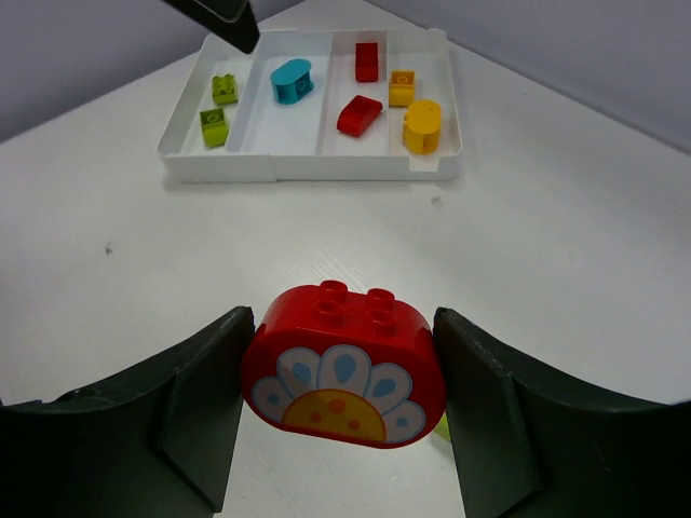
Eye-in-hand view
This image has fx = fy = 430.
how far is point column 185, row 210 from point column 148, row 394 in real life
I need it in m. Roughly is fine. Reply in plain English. The 3D distance between point column 148, row 394 and point column 185, row 210 comes to 0.43 metres.
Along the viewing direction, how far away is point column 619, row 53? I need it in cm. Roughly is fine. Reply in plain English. The estimated depth of point column 619, row 53 from the camera is 49 centimetres.
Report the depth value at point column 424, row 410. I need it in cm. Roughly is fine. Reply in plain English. Point column 424, row 410 has a depth from the camera of 13 centimetres.
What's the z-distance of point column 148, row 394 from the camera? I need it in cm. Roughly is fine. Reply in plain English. From where the picture was taken, point column 148, row 394 is about 7 centimetres away.
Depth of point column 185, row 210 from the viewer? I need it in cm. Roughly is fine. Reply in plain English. The distance between the lens and point column 185, row 210 is 48 centimetres.
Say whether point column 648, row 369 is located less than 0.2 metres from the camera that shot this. no
